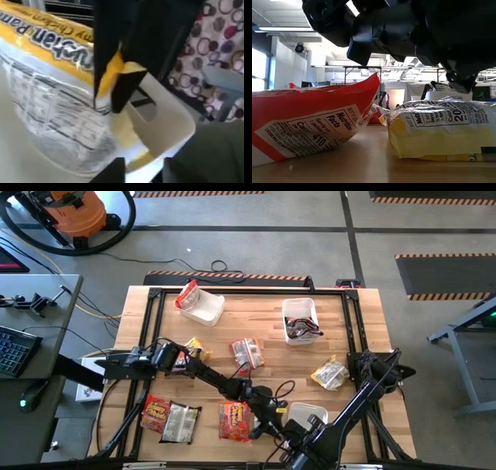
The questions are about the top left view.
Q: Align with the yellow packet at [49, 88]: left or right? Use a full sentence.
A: To grasp the yellow packet at [49, 88], the jaws have to slide left.
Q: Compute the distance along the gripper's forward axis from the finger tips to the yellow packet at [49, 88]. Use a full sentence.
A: Along the tool axis, the yellow packet at [49, 88] sits beyond the tool tip by 5.1 centimeters.
